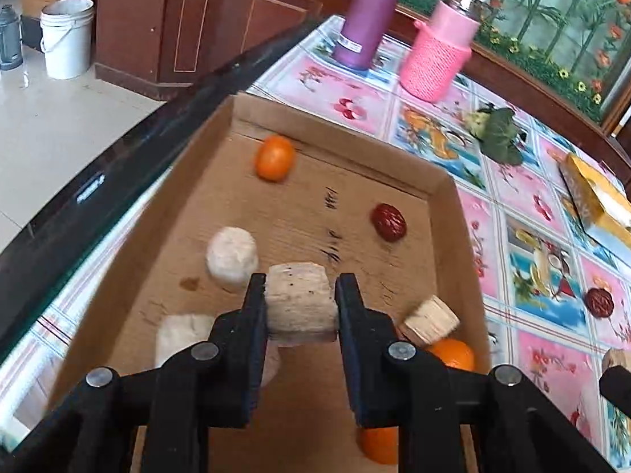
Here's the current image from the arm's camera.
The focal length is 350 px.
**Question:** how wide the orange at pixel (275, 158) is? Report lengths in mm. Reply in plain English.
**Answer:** Best guess: 27 millimeters.

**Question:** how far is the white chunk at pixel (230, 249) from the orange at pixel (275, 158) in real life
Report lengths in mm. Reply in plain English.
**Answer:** Estimated: 92 millimeters.

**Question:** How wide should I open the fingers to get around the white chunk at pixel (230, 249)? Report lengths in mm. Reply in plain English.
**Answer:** I'd put it at 28 millimeters.

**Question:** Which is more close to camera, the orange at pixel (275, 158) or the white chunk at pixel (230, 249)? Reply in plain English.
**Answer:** Closer: the white chunk

